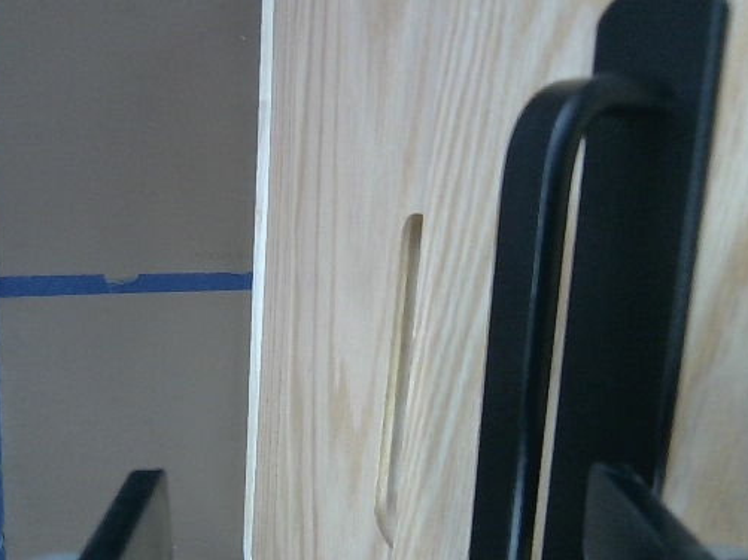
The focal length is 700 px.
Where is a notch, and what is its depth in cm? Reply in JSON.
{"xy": [401, 382], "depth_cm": 25.0}
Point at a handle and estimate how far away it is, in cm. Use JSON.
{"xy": [523, 410], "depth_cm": 13.8}
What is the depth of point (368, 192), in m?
0.263
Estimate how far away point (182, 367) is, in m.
0.372
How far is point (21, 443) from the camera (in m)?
0.344
